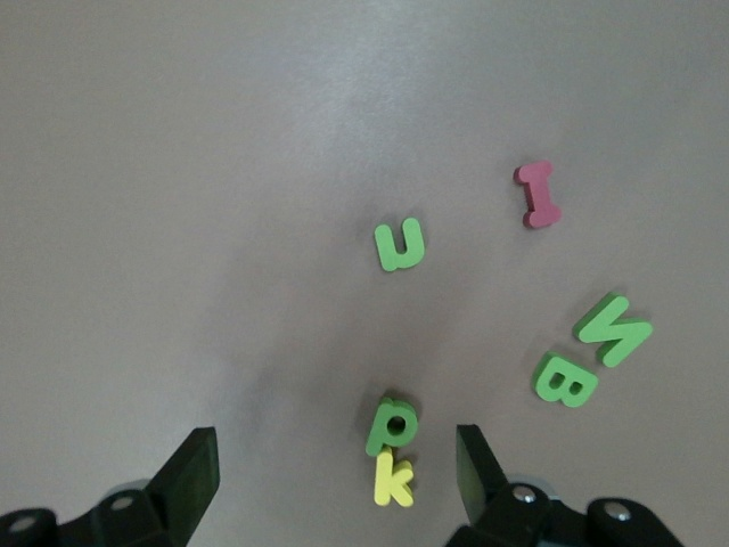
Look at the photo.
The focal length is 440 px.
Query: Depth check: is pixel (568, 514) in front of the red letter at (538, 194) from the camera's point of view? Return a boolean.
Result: True
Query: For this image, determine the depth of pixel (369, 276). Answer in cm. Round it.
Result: 23
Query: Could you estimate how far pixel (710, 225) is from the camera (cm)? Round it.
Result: 23
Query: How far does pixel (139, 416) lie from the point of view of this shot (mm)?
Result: 245
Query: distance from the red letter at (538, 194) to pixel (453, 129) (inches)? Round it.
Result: 2
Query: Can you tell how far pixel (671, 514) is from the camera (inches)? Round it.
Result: 10
